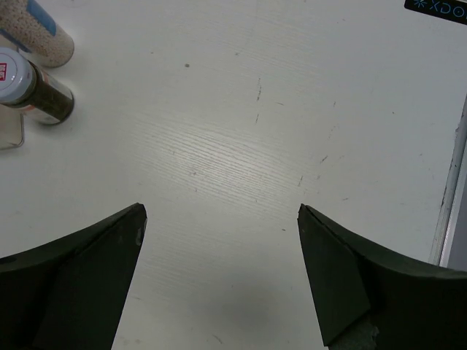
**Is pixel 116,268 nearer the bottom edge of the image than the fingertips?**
yes

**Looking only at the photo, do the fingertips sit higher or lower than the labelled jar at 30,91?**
lower

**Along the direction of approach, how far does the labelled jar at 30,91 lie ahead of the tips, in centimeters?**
about 20.0 cm

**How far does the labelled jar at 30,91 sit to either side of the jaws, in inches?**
left: 9.0 in

